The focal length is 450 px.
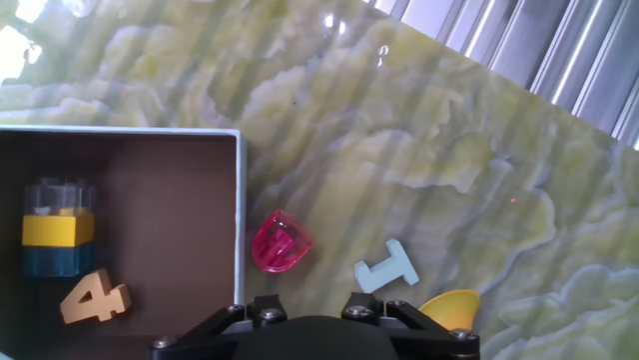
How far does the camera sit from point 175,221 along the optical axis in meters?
0.326

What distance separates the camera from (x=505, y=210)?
353 millimetres

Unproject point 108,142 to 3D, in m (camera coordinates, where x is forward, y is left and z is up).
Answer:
(0.319, 0.151, 0.024)

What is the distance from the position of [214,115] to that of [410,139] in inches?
5.84

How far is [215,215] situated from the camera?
32.9cm

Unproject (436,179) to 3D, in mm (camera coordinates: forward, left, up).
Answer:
(347, -88, -3)

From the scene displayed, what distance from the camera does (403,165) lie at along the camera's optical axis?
34.4 centimetres

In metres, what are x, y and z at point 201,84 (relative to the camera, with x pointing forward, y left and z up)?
(0.328, 0.088, 0.066)

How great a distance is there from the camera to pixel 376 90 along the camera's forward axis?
341 millimetres

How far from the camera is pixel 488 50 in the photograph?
35.2cm

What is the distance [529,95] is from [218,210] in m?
0.255

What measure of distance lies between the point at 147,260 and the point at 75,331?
6.9 cm

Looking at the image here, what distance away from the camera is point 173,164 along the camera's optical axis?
325 mm

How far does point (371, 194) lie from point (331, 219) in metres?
0.036

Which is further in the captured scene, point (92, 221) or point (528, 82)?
point (528, 82)

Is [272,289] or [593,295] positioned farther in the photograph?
[593,295]

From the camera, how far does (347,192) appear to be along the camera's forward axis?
340mm

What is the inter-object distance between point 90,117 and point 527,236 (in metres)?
0.338

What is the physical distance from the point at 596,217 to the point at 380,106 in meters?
0.195

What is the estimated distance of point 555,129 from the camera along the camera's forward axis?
35.6cm
